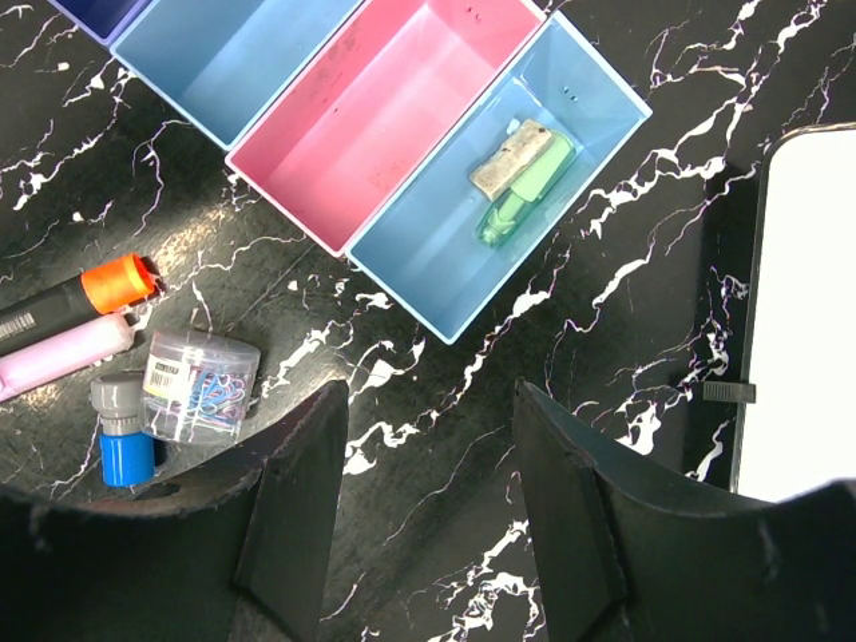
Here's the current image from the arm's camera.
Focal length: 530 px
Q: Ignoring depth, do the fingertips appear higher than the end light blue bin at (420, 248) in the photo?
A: No.
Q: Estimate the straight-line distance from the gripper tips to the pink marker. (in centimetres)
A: Approx. 27.3 cm.
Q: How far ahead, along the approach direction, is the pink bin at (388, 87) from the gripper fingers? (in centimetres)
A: Approx. 24.9 cm.
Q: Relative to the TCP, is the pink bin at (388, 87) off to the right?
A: No.
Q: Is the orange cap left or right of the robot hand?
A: Left.
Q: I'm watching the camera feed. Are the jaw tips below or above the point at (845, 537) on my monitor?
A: Above.
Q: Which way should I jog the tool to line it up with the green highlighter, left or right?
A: Right.
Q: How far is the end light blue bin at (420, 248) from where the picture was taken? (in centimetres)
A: Approx. 34.0 cm.
